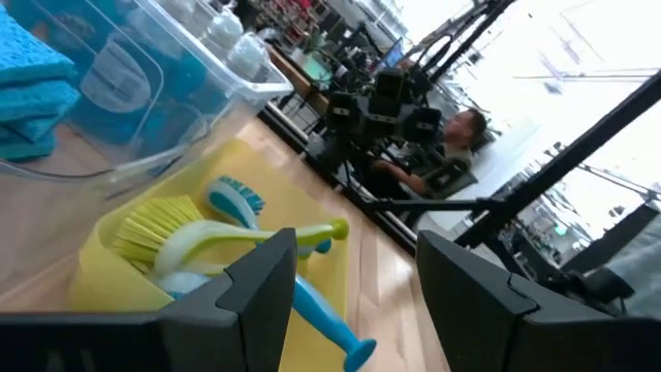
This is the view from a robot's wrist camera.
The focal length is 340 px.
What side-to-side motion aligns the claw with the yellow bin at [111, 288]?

left: 13.6 cm

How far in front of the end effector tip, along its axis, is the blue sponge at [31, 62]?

approximately 12.5 cm

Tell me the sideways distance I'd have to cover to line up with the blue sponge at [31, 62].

left: 19.9 cm

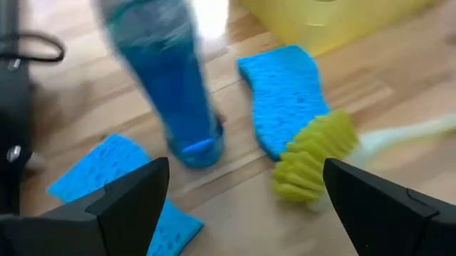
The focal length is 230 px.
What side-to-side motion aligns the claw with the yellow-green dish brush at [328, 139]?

right: 6.0 cm

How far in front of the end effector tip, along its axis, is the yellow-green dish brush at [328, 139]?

approximately 5.5 cm

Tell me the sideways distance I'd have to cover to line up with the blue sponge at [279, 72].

right: 3.6 cm

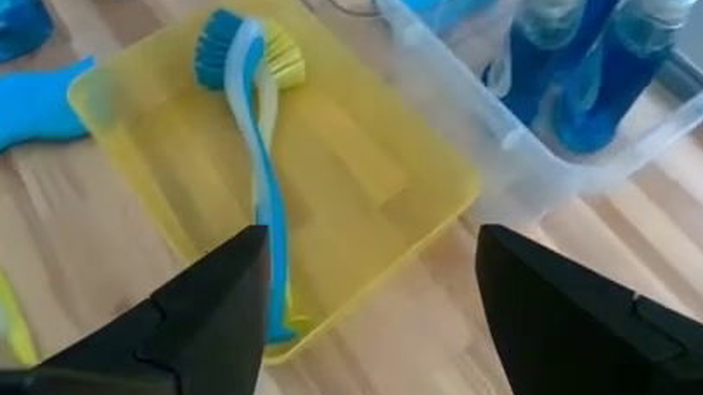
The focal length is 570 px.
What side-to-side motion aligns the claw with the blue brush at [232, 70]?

left: 8.5 cm

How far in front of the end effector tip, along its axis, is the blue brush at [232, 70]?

approximately 32.6 cm

